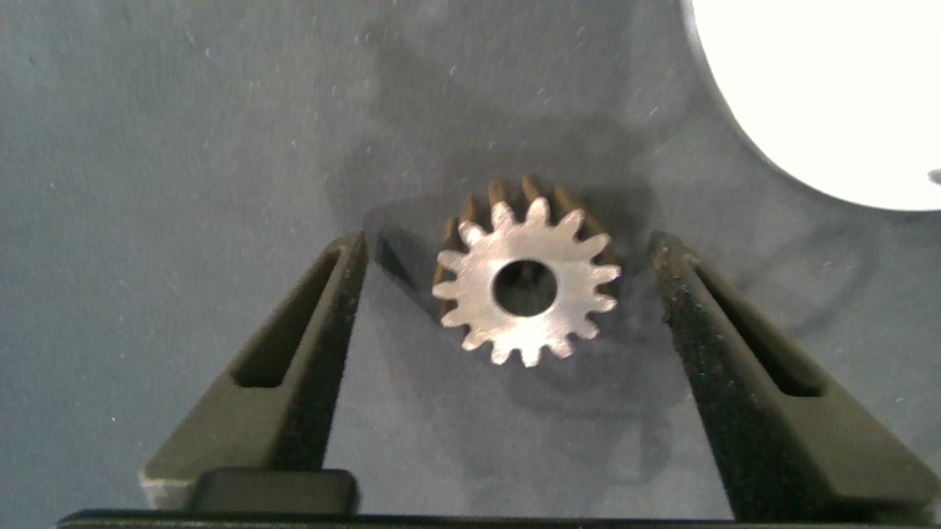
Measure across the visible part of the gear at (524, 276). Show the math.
True size ≈ 3.6 cm
Edge pixels: (502, 202), (545, 346)
Apparent size = sqrt((545 - 502)^2 + (346 - 202)^2) = 150 px
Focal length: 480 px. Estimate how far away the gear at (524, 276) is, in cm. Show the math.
Depth = focal length * true size / apparent size = 480 * 3.6 / 150 = 11.5 cm
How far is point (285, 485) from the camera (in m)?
0.06
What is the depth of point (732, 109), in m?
0.11
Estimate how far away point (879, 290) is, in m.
0.14
